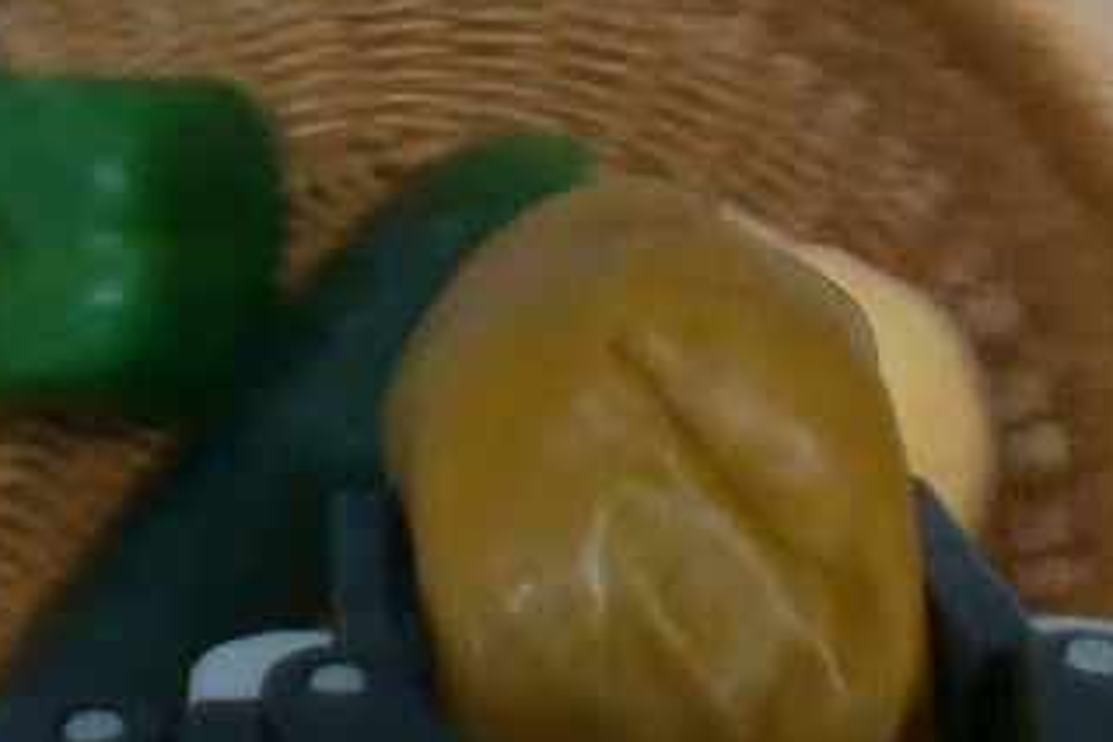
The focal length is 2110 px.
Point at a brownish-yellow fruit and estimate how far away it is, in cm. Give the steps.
Position in the image: (645, 432)
Opposite edges: (425, 592), (911, 529)
Span in the image = √((911 − 425)² + (592 − 529)²) = 490 px
Real span ≈ 3.8 cm
Depth = focal length × real span / span in the image = 2110 × 3.8 / 490 = 16.4 cm
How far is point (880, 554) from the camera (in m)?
0.16
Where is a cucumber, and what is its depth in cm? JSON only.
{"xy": [215, 554], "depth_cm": 35.8}
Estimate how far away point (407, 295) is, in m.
0.37
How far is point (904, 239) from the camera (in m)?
0.37
